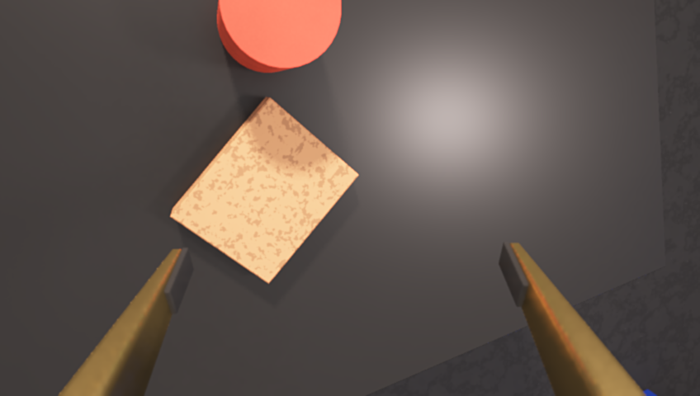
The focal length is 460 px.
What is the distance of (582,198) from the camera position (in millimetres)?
358

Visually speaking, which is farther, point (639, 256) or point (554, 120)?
point (639, 256)

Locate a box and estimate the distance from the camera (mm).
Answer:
[264, 191], 265 mm

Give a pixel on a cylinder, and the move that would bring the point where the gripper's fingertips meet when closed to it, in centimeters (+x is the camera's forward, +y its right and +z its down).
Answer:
[276,31], offset (5.6, -3.1, -9.3)

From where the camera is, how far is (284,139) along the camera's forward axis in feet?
0.859

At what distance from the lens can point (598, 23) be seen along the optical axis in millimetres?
327

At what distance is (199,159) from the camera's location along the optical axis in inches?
10.64

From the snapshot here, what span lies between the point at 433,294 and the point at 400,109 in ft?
0.452

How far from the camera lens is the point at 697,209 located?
4.103 ft

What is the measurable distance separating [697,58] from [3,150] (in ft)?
4.630

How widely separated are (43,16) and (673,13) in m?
1.299

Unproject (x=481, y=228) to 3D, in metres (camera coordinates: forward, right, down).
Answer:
(0.338, 0.097, 0.022)

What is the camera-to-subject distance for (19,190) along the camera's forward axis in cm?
24.7

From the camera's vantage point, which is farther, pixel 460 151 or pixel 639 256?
pixel 639 256

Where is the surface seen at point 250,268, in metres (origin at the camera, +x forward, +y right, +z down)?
(0.273, -0.059, 0.042)

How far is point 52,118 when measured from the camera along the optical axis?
244 mm

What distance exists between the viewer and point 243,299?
29.7 centimetres

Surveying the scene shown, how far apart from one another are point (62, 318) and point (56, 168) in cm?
8.9

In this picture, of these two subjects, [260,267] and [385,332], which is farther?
[385,332]
